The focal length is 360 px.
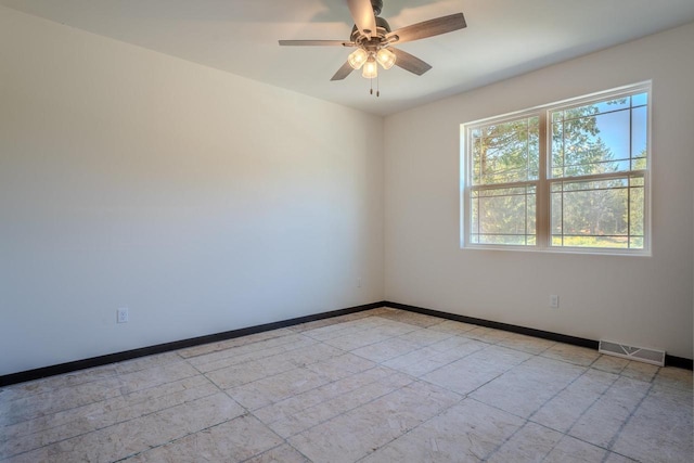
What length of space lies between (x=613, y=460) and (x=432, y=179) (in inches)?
130

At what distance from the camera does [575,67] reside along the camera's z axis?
335cm

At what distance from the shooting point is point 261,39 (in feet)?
9.71

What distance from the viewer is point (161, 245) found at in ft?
10.6

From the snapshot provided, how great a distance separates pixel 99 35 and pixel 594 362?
4.78 meters

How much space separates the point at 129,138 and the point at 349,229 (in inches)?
103

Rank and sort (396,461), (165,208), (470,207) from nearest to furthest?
(396,461) < (165,208) < (470,207)

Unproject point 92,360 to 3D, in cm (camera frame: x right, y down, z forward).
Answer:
(-201, 102, 287)

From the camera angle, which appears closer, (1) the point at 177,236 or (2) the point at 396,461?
(2) the point at 396,461

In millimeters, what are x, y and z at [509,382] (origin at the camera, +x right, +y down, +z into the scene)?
(1163, 1081, 2604)

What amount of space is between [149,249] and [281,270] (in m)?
1.36

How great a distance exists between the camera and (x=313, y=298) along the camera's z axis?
4.36 m

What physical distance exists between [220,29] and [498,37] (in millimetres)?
2204

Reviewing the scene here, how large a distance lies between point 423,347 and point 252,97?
3.04m

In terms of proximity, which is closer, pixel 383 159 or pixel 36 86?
pixel 36 86

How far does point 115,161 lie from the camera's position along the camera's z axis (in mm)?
2994

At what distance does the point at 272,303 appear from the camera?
3.98m

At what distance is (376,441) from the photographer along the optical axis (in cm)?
189

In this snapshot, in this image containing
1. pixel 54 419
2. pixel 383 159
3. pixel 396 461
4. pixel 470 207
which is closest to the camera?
pixel 396 461

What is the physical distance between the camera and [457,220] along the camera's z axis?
4.32 metres

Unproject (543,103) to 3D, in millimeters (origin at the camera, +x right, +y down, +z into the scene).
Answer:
(1933, -1256, 3564)

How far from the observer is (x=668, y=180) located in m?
2.88
